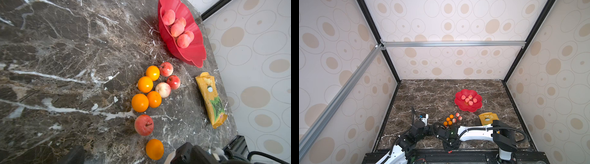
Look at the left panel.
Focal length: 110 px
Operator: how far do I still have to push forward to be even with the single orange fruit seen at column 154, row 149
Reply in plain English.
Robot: Only counting the approach direction, the single orange fruit seen at column 154, row 149 is forward of the fingertip plane by 6.5 cm.
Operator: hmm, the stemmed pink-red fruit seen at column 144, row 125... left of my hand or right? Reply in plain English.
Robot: The side of the gripper that the stemmed pink-red fruit seen at column 144, row 125 is on is the right.
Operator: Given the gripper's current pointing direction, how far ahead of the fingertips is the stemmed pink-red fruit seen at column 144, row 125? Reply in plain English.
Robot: Along the gripper's pointing direction, the stemmed pink-red fruit seen at column 144, row 125 lies ahead of the fingertips by 7.9 cm.
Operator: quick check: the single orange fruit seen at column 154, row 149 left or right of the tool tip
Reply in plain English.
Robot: Aligning the TCP with the single orange fruit seen at column 154, row 149 requires a shift to the right.
